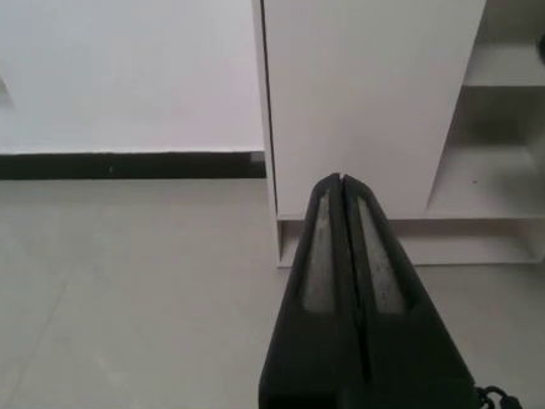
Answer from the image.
pixel (217, 391) depth value:
53.6 centimetres
pixel (178, 377) range from camera:
55.3 centimetres
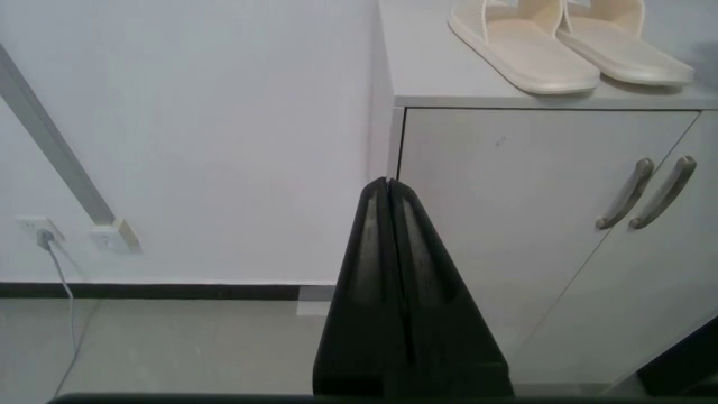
pixel (361, 99) depth value:
51.9 centimetres
pixel (54, 201) range from camera:
65.1 centimetres
